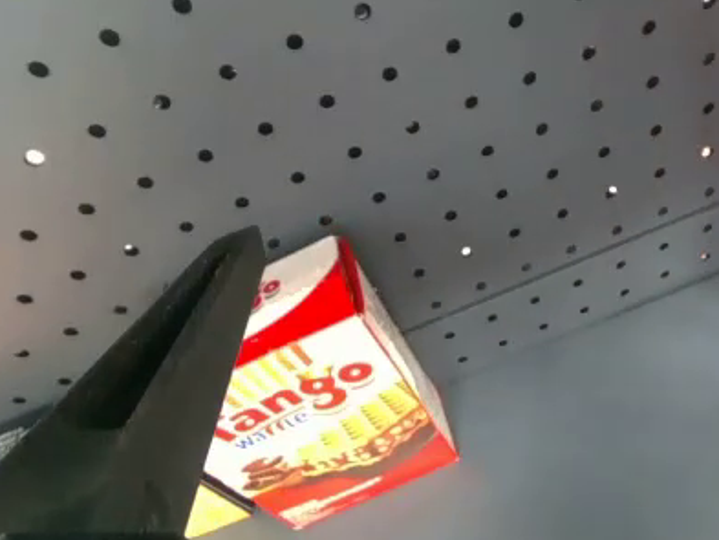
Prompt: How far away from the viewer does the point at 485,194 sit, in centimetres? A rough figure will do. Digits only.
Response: 27

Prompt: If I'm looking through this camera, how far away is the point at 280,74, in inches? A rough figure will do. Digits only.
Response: 9

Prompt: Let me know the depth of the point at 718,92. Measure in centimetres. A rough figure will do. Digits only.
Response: 25

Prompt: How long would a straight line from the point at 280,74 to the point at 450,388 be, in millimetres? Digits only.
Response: 206

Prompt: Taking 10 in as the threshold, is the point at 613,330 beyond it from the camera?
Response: Yes.

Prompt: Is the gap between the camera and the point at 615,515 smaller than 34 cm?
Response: Yes.

